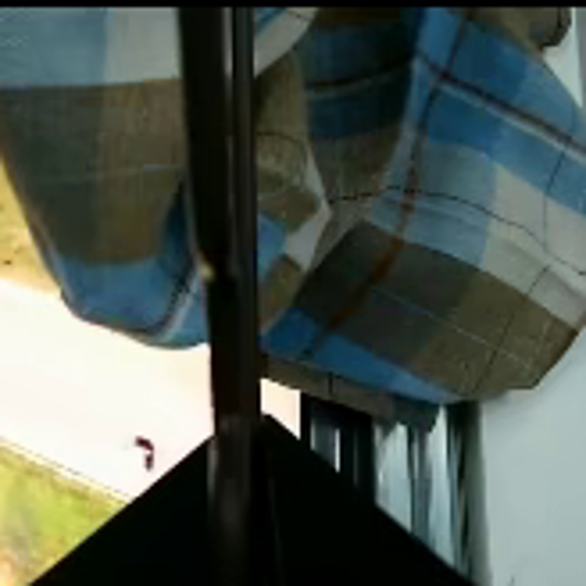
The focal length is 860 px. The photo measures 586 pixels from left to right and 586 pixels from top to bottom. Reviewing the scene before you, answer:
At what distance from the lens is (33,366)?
1.023ft

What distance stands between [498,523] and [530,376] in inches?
2.36

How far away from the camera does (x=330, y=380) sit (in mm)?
335

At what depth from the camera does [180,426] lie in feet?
1.045

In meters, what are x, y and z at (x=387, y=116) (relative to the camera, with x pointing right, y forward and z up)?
(0.034, 0.315, 0.064)

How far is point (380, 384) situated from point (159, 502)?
0.258 m

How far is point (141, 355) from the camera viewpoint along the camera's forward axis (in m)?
0.320

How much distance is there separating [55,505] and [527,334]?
193 mm

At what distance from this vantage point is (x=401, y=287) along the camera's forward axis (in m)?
0.329

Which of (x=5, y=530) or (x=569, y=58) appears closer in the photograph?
(x=5, y=530)

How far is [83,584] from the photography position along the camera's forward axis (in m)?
0.069

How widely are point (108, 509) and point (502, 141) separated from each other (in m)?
0.204

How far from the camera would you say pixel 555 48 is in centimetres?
40.7

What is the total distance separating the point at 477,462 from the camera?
35.0 cm

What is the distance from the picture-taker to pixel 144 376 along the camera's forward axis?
0.320m

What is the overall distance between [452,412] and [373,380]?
4.1cm

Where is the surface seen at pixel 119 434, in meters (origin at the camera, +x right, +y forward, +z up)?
(-0.064, 0.313, -0.052)

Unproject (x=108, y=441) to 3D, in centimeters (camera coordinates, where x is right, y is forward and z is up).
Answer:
(-6.8, 31.2, -5.5)
